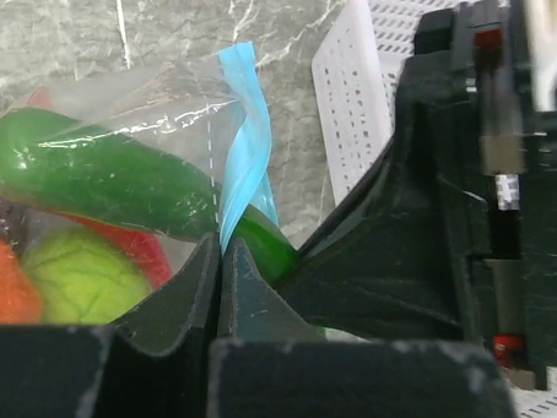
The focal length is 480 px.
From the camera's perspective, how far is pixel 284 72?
396mm

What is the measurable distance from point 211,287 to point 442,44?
3.61 inches

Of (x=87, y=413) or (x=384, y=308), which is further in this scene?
(x=384, y=308)

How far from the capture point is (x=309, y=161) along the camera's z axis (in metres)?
0.396

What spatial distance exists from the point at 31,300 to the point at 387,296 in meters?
0.154

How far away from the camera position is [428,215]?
134 mm

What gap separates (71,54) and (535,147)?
0.296 meters

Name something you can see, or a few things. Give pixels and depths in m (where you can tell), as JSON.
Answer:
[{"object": "red chili", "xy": [144, 245], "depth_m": 0.237}, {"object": "table", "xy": [3, 3], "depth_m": 0.286}, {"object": "zip-top bag", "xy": [131, 95]}, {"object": "white basket", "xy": [383, 3], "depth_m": 0.371}]

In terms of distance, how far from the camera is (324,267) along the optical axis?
6.64 inches

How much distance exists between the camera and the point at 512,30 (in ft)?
0.383

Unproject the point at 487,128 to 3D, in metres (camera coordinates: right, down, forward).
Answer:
(0.042, -0.016, 0.099)

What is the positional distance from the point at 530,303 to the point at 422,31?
0.252ft

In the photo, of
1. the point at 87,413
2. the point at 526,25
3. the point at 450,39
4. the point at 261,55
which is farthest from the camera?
the point at 261,55

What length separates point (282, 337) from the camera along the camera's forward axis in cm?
7.7

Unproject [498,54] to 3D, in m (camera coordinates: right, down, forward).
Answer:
(0.053, -0.037, 0.116)

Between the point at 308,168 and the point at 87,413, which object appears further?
the point at 308,168

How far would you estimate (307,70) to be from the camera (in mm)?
410

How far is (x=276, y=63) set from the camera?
1.291ft
